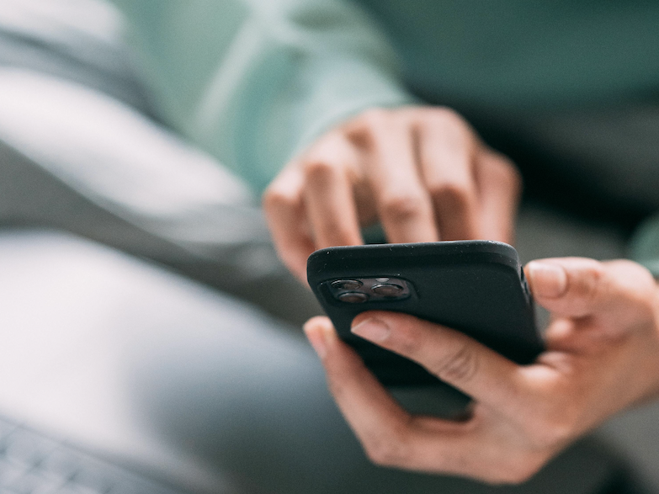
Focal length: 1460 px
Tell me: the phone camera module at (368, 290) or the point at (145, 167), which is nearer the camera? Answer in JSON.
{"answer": "phone camera module at (368, 290)"}
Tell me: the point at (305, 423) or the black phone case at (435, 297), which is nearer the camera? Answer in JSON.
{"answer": "black phone case at (435, 297)"}
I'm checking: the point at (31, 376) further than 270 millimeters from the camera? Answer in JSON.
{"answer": true}
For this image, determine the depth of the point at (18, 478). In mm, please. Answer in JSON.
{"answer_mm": 618}
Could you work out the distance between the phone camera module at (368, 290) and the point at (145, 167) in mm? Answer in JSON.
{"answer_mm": 290}
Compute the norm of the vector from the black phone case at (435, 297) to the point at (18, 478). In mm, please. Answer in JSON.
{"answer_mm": 223}
